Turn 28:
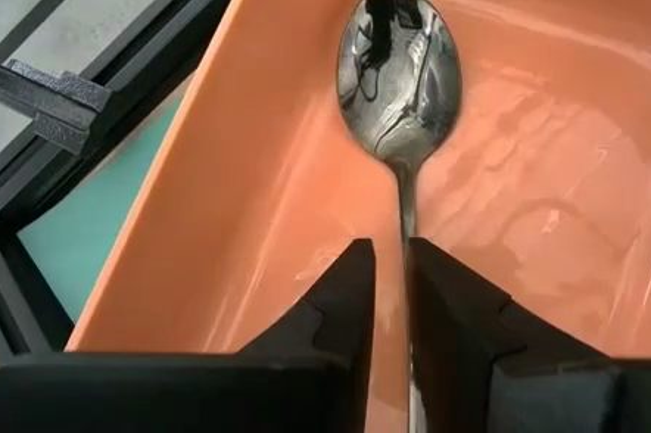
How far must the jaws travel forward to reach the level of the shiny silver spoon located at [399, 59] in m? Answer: 0.048 m
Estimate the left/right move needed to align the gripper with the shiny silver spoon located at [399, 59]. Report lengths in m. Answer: right by 0.007 m
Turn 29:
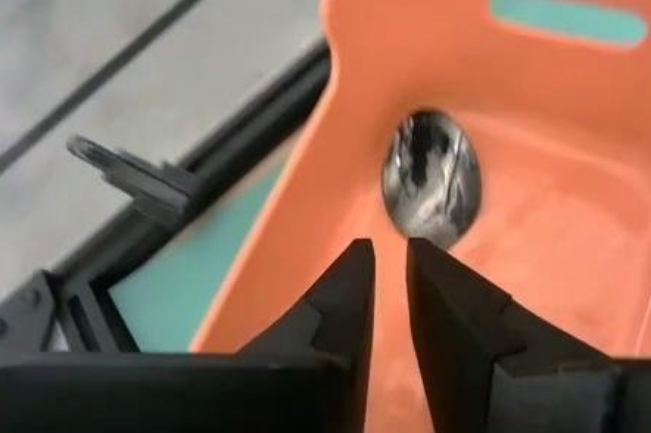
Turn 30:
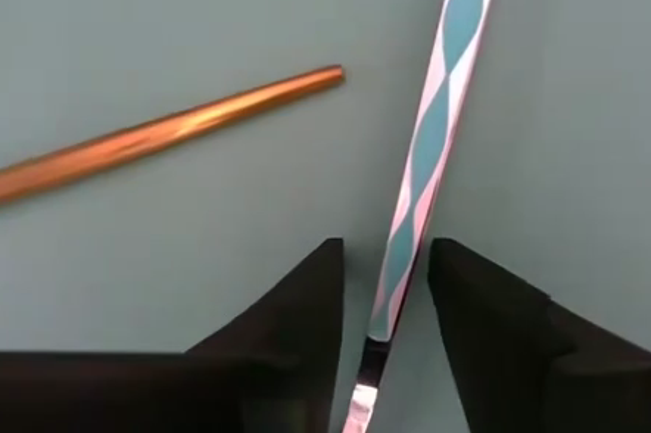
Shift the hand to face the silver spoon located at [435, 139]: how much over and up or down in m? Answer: right by 0.009 m, then up by 0.028 m
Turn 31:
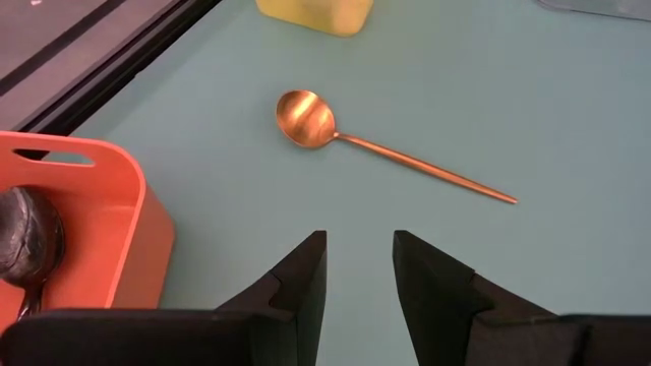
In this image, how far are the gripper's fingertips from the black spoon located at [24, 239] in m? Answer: 0.224 m
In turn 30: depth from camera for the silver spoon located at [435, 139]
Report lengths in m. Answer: 0.102 m
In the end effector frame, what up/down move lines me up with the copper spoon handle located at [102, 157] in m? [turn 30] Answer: up by 0.022 m
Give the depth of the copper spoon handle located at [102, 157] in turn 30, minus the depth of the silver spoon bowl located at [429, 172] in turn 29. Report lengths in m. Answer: -0.073 m
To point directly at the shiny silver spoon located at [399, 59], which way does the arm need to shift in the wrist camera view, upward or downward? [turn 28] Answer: up
